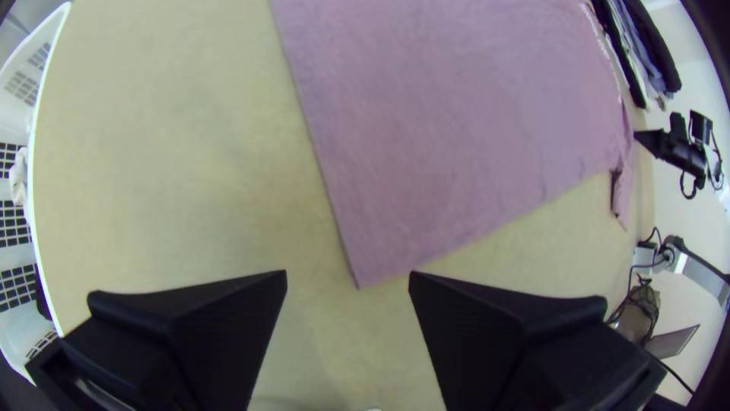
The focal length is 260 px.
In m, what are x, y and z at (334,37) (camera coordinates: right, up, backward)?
(-0.009, 0.125, -0.160)

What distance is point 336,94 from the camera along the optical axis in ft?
0.54

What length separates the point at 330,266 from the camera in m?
0.17

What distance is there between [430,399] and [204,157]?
275 millimetres

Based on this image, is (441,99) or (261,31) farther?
(441,99)

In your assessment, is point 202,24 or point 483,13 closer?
point 202,24

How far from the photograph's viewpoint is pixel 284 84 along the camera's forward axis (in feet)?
0.51

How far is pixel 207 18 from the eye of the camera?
141mm

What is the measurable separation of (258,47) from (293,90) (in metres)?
0.04

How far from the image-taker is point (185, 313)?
4.5 centimetres

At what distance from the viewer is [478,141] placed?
186 millimetres

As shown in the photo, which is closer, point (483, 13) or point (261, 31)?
point (261, 31)

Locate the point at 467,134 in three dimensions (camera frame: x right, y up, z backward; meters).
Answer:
(0.094, 0.059, -0.183)

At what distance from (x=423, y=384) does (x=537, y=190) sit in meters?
0.21

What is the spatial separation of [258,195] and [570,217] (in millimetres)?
315

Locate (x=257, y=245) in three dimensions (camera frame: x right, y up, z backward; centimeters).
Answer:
(-5.6, -2.2, -15.8)

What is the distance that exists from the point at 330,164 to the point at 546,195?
21.2 centimetres

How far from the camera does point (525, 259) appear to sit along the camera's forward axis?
7.94 inches

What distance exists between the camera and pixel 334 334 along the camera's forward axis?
0.559 ft

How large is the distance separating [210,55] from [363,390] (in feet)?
0.92

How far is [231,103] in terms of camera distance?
0.15 metres
